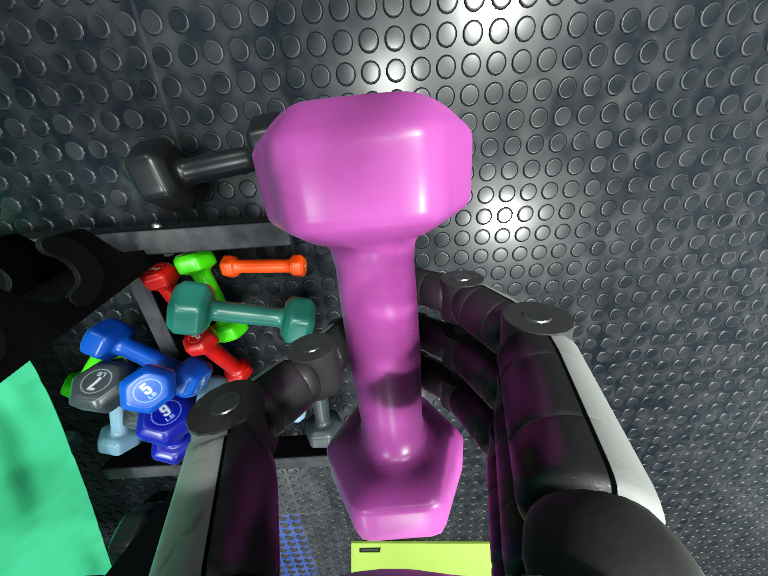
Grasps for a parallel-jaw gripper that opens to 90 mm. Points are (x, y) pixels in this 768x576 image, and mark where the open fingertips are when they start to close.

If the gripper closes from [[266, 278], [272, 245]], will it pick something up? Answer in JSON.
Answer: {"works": true}

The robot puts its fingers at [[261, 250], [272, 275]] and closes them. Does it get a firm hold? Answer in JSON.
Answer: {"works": true}

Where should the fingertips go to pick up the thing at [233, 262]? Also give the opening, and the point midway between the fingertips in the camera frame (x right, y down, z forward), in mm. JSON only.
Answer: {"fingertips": [[259, 245], [277, 279]], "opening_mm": 67, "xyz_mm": [-204, -44, 491]}

